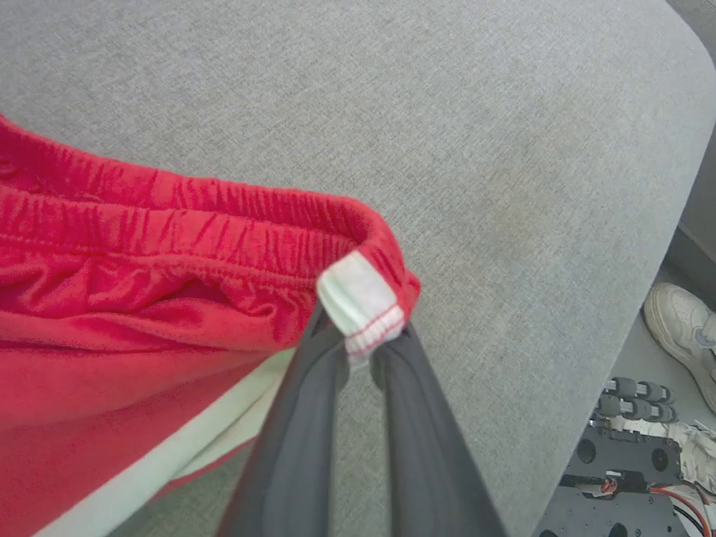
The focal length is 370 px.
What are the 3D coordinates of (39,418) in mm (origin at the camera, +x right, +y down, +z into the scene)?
(-102, 48, 111)

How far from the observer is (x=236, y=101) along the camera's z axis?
163 mm

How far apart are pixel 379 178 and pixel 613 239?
0.511 ft

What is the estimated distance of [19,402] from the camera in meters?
0.11

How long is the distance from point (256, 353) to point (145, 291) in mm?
44

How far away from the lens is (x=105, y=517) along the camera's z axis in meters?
0.11

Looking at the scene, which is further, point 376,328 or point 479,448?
point 479,448

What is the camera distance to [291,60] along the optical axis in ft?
0.58

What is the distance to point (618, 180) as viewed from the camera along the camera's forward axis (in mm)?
234

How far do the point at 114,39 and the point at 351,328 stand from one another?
17.9cm

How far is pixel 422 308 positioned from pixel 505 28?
0.653 ft

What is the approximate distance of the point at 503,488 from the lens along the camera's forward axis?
0.543ft

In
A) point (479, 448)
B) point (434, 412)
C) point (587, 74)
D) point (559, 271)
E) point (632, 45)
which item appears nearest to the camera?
point (434, 412)

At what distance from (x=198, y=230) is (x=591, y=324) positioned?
20.7 centimetres

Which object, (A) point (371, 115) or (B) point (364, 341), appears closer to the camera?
(B) point (364, 341)

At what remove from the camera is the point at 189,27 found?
6.60 inches

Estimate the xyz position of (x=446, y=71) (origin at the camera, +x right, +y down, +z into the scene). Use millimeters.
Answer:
(51, -113, 204)

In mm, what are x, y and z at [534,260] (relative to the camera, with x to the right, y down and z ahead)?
(94, -5, 196)

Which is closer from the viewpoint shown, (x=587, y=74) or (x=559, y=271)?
(x=559, y=271)

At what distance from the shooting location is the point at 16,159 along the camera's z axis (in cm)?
12.8

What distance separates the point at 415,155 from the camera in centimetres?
18.5

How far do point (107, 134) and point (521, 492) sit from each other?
0.787 ft

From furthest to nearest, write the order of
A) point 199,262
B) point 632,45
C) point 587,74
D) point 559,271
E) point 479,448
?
point 632,45
point 587,74
point 559,271
point 479,448
point 199,262
